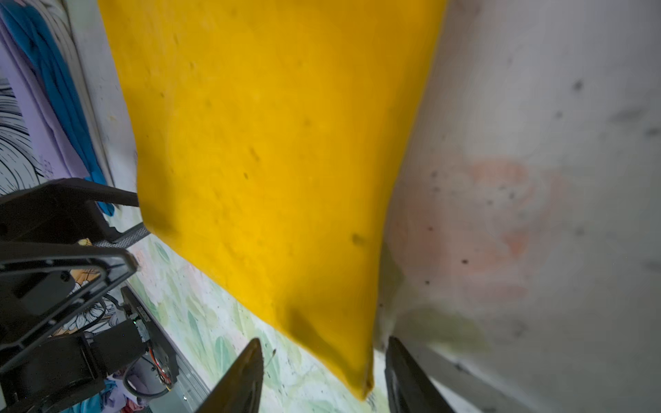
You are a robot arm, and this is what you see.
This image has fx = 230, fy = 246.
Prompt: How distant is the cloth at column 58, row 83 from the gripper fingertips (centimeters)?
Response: 37.3 cm in a straight line.

